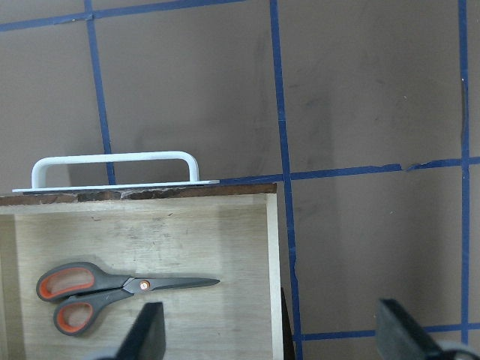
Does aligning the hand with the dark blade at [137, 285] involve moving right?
No
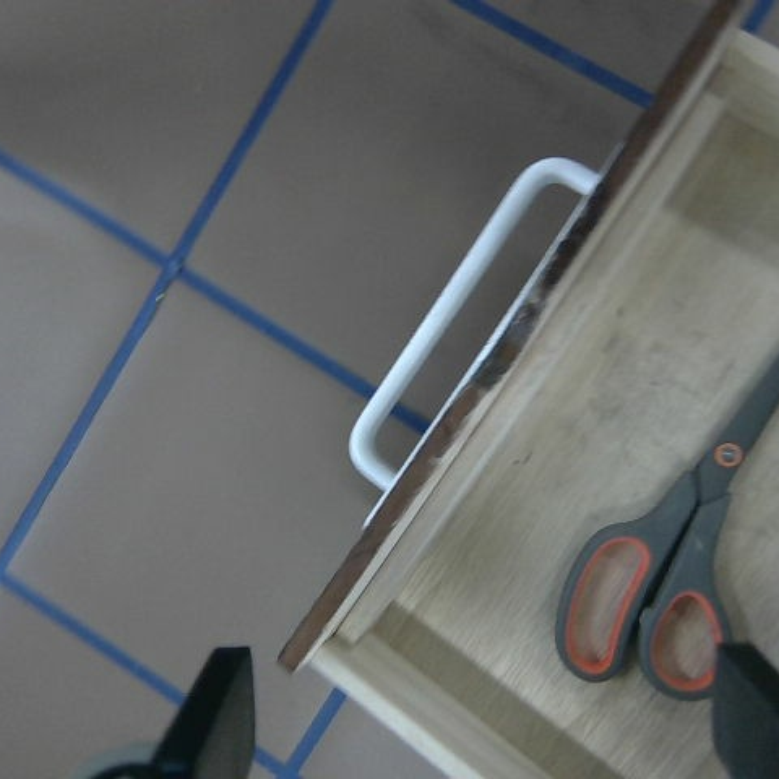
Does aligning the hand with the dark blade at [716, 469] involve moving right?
Yes
